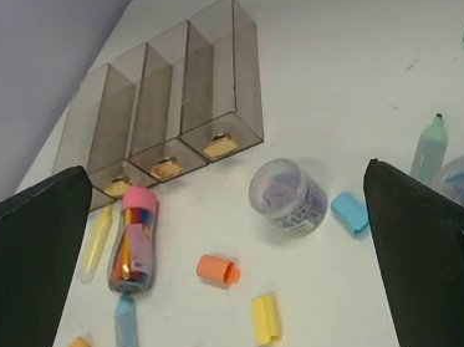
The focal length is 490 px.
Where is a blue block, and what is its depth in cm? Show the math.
Location: (347, 209)
Edge pixels: (335, 198), (366, 228)
Size in pixels = sqrt((366 - 335)**2 + (228 - 198)**2) = 43 px
Physical size ~ 4.1 cm
Distance = focal length * physical size / size in pixels = 490 * 4.1 / 43 = 46.7 cm
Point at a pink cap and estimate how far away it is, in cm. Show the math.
Location: (137, 197)
Edge pixels: (124, 196), (157, 201)
Size in pixels = sqrt((157 - 124)**2 + (201 - 196)**2) = 33 px
Physical size ~ 4.0 cm
Distance = focal length * physical size / size in pixels = 490 * 4.0 / 33 = 59.4 cm
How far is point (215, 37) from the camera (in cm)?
73.6
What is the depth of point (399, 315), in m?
0.116
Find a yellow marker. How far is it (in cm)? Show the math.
Location: (264, 306)
Edge pixels: (262, 295), (269, 343)
Size in pixels = sqrt((269 - 262)**2 + (343 - 295)**2) = 49 px
Physical size ~ 4.1 cm
Distance = focal length * physical size / size in pixels = 490 * 4.1 / 49 = 41.0 cm
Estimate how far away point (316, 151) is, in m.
0.524
